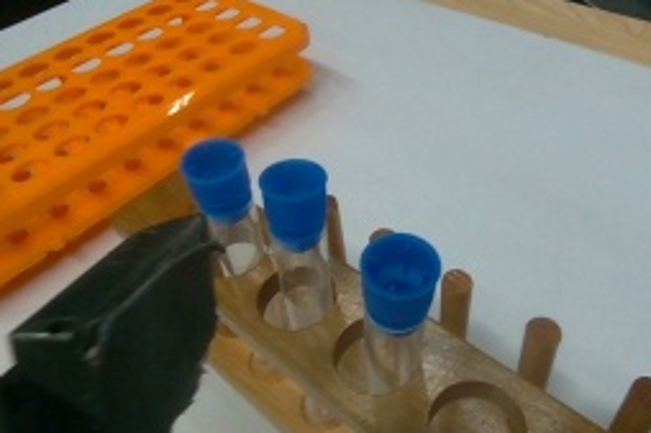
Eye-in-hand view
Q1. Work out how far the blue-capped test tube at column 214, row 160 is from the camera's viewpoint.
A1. Roughly 14 cm.

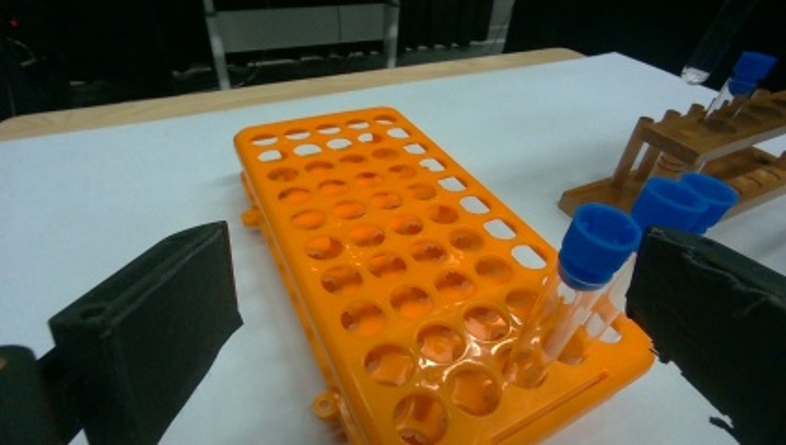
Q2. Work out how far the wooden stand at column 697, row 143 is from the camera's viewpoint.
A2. Roughly 22 cm.

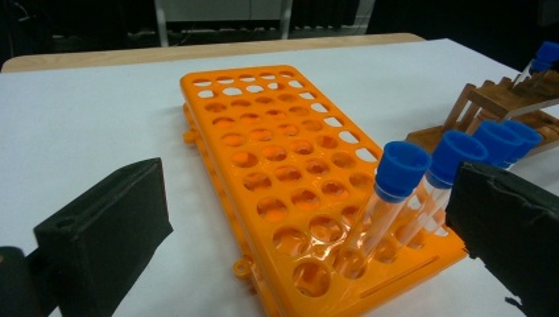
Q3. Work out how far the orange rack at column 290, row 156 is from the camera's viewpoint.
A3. Roughly 20 cm.

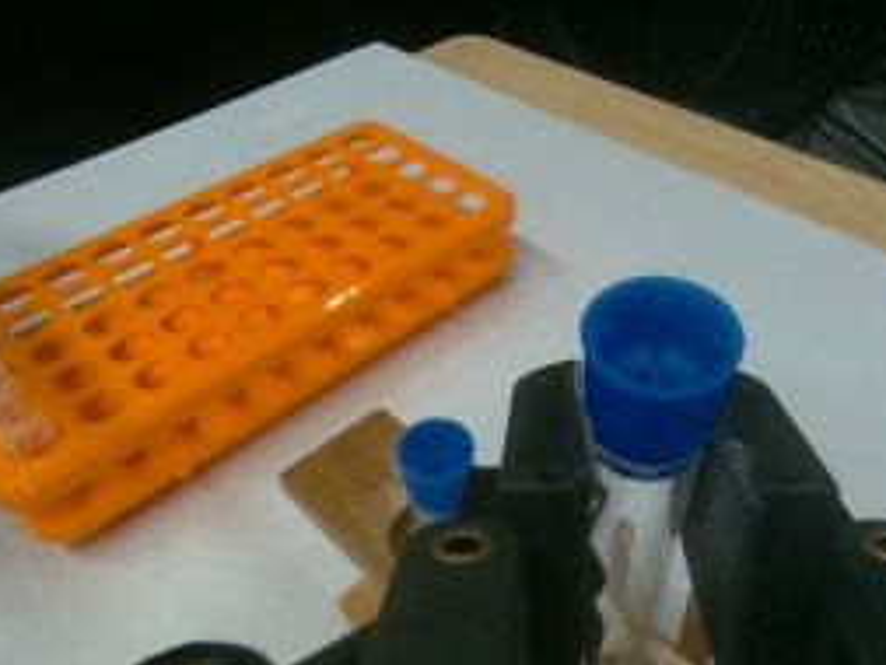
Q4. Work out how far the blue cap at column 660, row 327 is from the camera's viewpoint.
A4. Roughly 8 cm.

